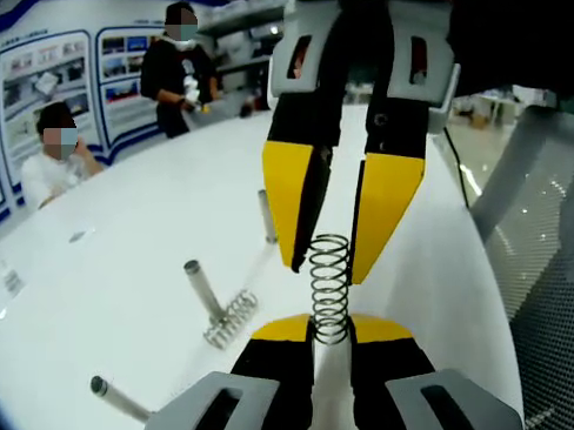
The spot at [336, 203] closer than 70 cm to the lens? Yes
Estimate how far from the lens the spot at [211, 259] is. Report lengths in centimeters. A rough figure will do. Around 26 cm
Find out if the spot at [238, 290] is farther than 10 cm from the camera Yes
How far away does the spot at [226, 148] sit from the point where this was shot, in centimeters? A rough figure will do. Around 72 cm
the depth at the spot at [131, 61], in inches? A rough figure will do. Around 65 in
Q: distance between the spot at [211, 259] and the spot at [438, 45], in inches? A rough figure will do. Around 10 in
